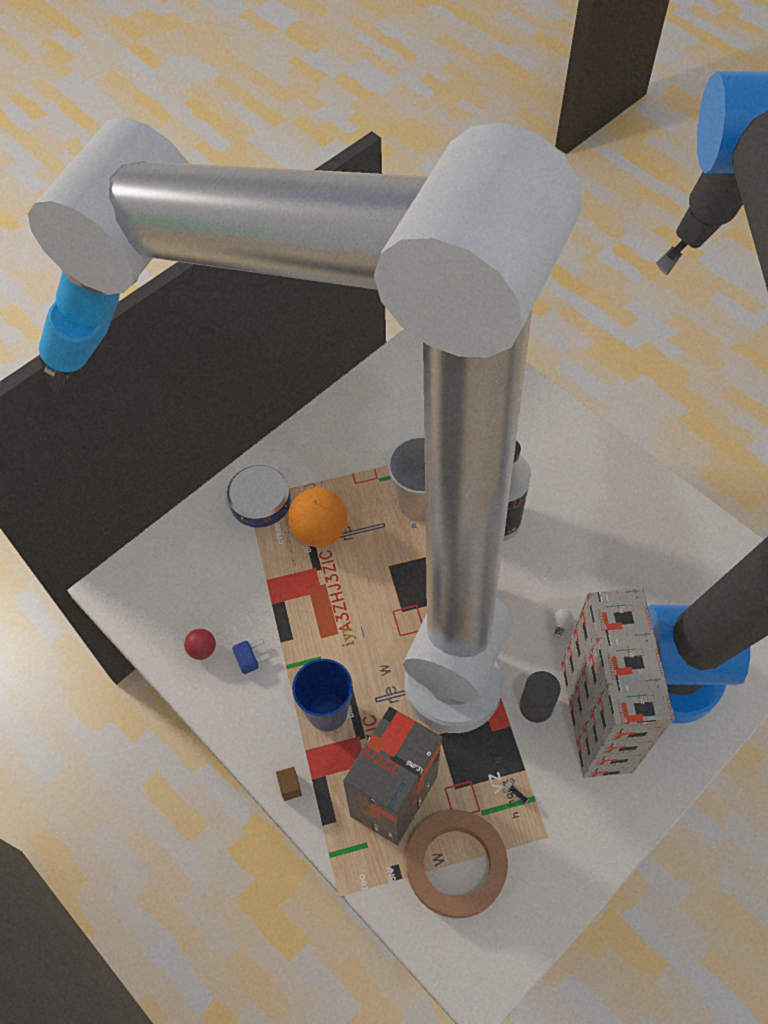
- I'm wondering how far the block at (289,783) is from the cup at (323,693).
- 0.4 feet
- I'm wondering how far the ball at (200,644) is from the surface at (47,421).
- 1.2 feet
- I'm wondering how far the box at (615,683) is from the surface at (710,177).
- 1.7 feet
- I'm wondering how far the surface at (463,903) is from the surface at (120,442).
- 2.6 feet
